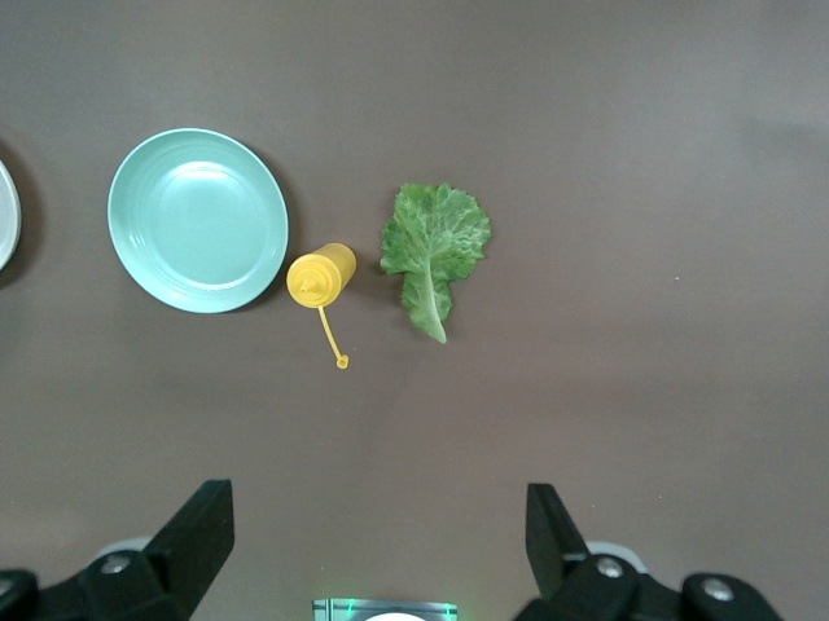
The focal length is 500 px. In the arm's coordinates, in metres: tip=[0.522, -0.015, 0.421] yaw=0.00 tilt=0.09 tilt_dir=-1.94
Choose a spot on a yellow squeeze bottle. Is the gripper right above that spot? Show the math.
Yellow squeeze bottle: pixel (320, 274)
Where the gripper would land: (416, 294)
Gap right in the image ≈ -0.077 m
Gap up in the image ≈ 0.039 m
Image right, in the arm's axes = (cos(yaw), sin(yaw)) = (cos(0.00), sin(0.00)) = (1.000, 0.000)
Image up, in the arm's axes = (-sin(yaw), cos(yaw)) = (0.000, 1.000)
Move = gap right · image right + gap up · image up = -0.077 · (1.000, 0.000) + 0.039 · (0.000, 1.000) = (-0.077, 0.039) m
Target = tip + move = (0.522, -0.015) + (-0.077, 0.039) = (0.445, 0.024) m
Length of the move = √((-0.077)² + 0.039²) = 0.086 m
Lined up (within 0.02 m)? 0.086 ≥ 0.02, so no
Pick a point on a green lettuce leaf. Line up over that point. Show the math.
Green lettuce leaf: pixel (435, 233)
Where the gripper would land: (416, 294)
Gap right in the image ≈ 0.022 m
Gap up in the image ≈ 0.066 m
Image right, in the arm's axes = (cos(yaw), sin(yaw)) = (cos(0.00), sin(0.00)) = (1.000, 0.000)
Image up, in the arm's axes = (-sin(yaw), cos(yaw)) = (0.000, 1.000)
Move = gap right · image right + gap up · image up = 0.022 · (1.000, 0.000) + 0.066 · (0.000, 1.000) = (0.022, 0.066) m
Target = tip + move = (0.522, -0.015) + (0.022, 0.066) = (0.544, 0.051) m
Length of the move = √(0.022² + 0.066²) = 0.070 m
Already lined up (within 0.02 m)? 0.070 ≥ 0.02, so no
